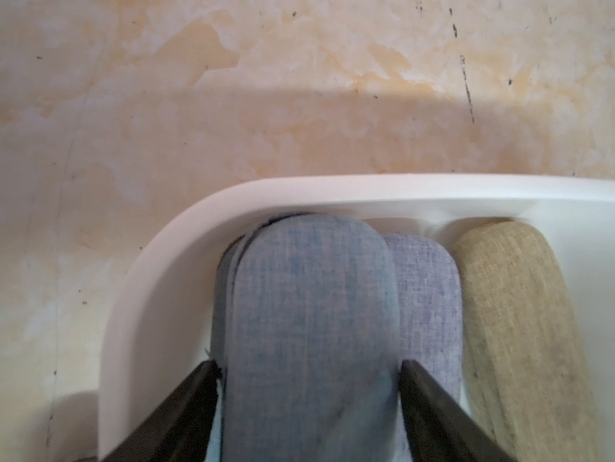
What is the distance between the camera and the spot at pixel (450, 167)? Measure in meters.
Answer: I'd estimate 0.165 meters.
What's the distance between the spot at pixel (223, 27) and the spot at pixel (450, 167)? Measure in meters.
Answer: Best guess: 0.153 meters.
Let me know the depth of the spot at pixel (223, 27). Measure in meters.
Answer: 0.137 meters from the camera.
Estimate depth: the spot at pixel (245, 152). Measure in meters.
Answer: The spot at pixel (245, 152) sits about 0.140 meters away.
